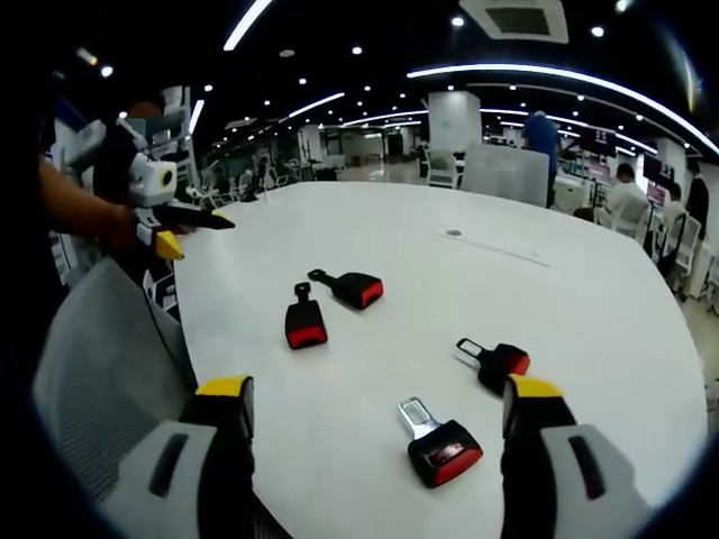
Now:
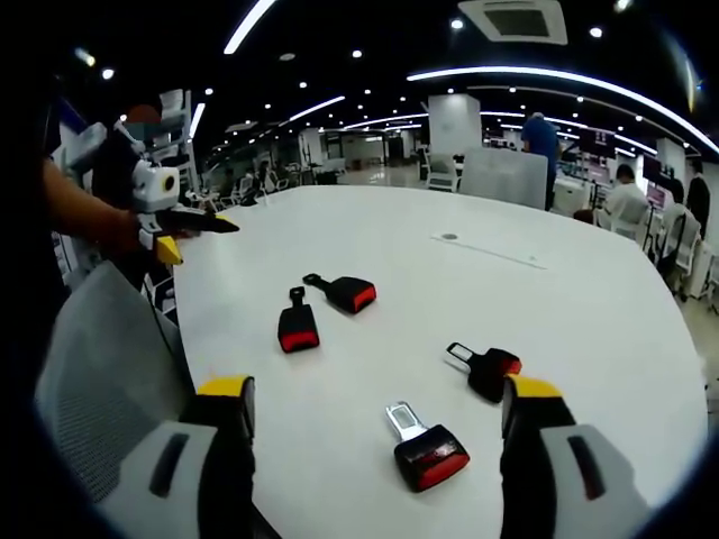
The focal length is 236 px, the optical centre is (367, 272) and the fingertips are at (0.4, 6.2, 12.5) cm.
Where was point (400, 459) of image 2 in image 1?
[414, 456]
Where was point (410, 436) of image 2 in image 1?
[423, 432]
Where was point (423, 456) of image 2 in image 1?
[438, 452]
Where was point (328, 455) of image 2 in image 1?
[339, 453]
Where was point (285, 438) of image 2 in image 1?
[292, 435]
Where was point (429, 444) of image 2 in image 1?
[443, 439]
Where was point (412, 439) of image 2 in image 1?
[426, 435]
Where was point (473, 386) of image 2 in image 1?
[483, 382]
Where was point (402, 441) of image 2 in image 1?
[416, 438]
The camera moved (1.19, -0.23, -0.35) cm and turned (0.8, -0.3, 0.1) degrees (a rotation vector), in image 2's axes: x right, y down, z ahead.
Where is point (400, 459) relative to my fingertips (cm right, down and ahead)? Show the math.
In image 1: (414, 456)
Lens distortion: too large to triangulate
Depth ≈ 13.9 cm
Right of the camera ≈ 2.5 cm
Down from the camera ≈ 14.6 cm
From the fingertips = (right, down, depth) − fingertips = (2.5, 14.6, 13.9) − (0.4, 6.2, 12.5) = (2.1, 8.4, 1.4) cm
Would the fingertips close on that exact spot? no
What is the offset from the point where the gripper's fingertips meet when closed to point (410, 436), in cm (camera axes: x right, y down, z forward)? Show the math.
In image 1: (423, 432)
Lens distortion: too large to triangulate
Depth ≈ 16.5 cm
Right of the camera ≈ 3.7 cm
Down from the camera ≈ 14.2 cm
From the fingertips = (right, down, depth) − fingertips = (3.7, 14.2, 16.5) − (0.4, 6.2, 12.5) = (3.3, 8.0, 4.0) cm
Would the fingertips close on that exact spot? no
